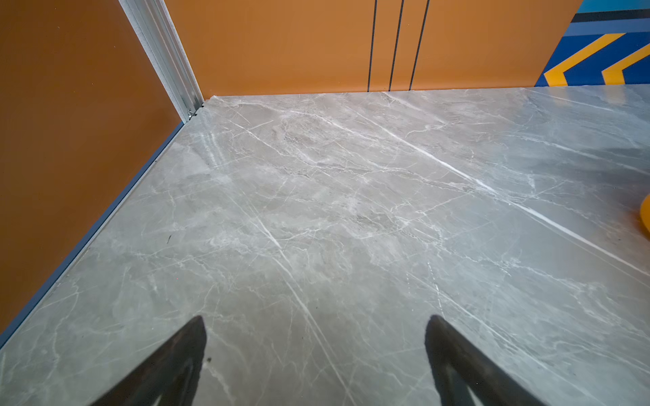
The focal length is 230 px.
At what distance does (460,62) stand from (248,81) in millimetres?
368

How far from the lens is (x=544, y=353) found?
0.141 metres

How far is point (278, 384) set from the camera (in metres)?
0.141

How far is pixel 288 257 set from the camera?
0.646 feet

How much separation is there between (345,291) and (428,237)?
0.088 meters

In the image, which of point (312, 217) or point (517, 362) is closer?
point (517, 362)

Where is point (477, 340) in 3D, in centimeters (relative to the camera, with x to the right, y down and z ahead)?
(10.3, 8.6, 14.8)

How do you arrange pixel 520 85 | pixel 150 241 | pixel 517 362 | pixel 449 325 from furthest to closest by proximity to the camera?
pixel 520 85, pixel 150 241, pixel 517 362, pixel 449 325

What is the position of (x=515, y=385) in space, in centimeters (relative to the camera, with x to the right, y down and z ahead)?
(5.4, 4.7, 6.2)

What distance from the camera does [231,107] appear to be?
38.8 cm

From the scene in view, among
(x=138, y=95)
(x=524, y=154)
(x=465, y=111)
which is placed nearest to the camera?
(x=524, y=154)

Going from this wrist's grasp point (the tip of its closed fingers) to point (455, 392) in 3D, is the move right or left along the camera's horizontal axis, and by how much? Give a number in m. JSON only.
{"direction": "right", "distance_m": 0.049}

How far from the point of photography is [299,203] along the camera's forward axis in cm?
23.6

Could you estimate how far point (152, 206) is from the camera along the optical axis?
250 millimetres

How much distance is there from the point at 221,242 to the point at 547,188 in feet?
1.047

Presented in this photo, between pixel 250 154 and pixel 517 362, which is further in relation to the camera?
pixel 250 154

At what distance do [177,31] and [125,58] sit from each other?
0.098m

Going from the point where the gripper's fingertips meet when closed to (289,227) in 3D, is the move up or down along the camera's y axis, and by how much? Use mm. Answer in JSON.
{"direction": "up", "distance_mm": 26}

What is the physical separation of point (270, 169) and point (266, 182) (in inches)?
0.80

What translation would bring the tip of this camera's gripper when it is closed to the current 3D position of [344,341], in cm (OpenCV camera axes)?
(1.8, 3.9, 5.9)

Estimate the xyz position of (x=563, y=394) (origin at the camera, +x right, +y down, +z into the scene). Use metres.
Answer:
(0.139, 0.103, 0.129)

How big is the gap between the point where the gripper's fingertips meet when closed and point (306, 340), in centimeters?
7.3

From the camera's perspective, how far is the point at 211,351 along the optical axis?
155 mm

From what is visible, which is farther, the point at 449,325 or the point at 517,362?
the point at 517,362

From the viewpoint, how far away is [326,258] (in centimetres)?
19.4

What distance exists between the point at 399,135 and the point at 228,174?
22.2 cm

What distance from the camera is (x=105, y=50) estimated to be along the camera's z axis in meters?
0.301
